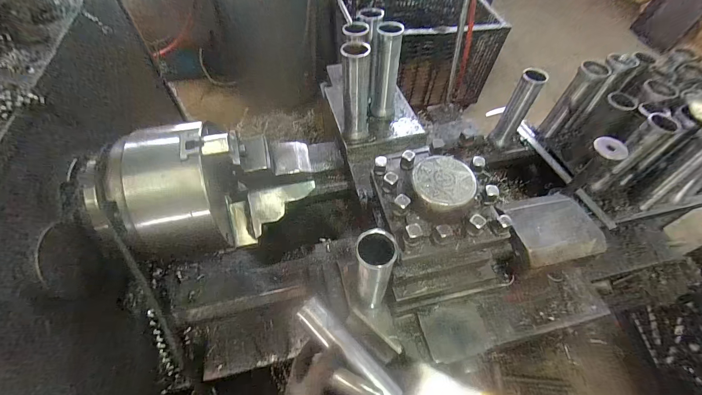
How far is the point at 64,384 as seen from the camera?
35.9cm

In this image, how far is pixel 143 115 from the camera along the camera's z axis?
2.227ft

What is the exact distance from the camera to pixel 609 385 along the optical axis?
1.231 m

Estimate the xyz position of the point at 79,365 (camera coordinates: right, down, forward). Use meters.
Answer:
(-0.341, 0.211, 0.383)

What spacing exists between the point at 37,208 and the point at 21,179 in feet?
0.116

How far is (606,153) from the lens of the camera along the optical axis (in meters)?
0.536

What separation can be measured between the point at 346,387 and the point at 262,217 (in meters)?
0.265

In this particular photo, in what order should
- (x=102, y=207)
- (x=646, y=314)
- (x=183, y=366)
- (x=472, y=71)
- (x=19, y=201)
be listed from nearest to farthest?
(x=19, y=201) → (x=102, y=207) → (x=183, y=366) → (x=646, y=314) → (x=472, y=71)

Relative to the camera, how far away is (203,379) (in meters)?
0.548

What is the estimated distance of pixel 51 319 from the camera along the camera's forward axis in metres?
0.348

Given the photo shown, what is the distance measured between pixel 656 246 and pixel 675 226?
1486 mm

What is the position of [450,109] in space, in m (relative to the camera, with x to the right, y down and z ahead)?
(0.260, -0.228, 0.793)

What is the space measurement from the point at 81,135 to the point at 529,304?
0.769 meters

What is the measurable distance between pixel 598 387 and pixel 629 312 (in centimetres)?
34.9

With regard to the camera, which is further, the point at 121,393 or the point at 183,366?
the point at 183,366

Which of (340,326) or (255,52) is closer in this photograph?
(340,326)

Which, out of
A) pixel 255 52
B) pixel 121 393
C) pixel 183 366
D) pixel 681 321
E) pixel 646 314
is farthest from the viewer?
pixel 255 52

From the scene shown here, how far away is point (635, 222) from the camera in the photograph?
2.254ft

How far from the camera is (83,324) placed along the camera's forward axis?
39.9cm

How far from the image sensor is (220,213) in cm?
45.8

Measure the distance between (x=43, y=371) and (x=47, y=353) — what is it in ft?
0.060

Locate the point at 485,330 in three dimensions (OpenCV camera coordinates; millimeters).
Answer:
(213, 211, 482)

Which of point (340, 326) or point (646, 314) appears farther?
point (646, 314)
